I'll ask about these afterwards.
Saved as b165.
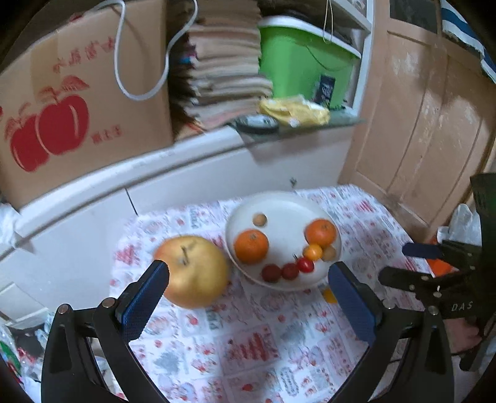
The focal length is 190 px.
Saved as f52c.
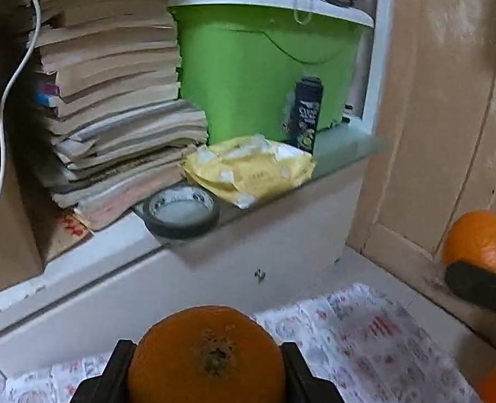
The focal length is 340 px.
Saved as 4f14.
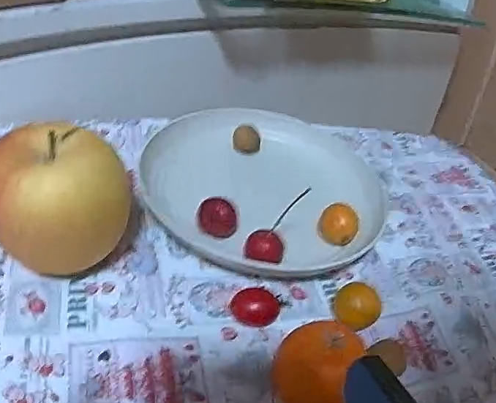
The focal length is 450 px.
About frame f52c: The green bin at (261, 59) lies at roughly 46 centimeters from the camera.
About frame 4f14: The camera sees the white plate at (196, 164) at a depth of 37 centimeters.
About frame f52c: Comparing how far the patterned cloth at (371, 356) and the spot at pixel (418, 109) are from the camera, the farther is the spot at pixel (418, 109).
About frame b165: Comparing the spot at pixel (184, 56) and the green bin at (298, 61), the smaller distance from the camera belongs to the spot at pixel (184, 56).
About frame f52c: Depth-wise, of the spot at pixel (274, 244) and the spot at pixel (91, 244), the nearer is the spot at pixel (91, 244).
